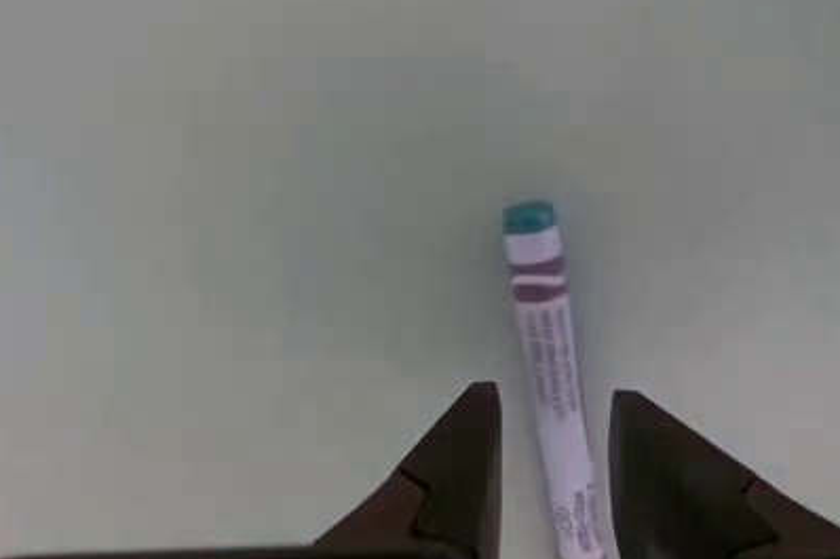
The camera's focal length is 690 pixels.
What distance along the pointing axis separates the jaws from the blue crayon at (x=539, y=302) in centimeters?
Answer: 1.4
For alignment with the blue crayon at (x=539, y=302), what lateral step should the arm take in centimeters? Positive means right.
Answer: -0.3
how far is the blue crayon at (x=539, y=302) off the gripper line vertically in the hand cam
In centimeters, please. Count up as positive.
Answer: 1.5
